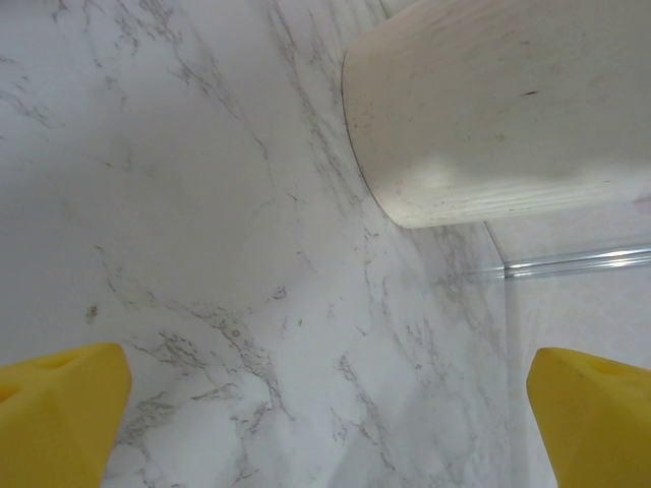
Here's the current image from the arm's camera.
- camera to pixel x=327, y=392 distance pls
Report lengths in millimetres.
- Maybe 278 millimetres.
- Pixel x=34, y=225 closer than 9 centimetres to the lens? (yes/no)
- No
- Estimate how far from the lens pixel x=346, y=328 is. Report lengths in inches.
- The depth is 12.3 inches.
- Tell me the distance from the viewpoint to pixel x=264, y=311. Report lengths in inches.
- The camera is 9.5 inches from pixel x=264, y=311.
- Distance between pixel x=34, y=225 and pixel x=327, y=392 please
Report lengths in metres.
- Straight line: 0.205 metres.
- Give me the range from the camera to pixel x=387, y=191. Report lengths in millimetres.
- Close to 378 millimetres.
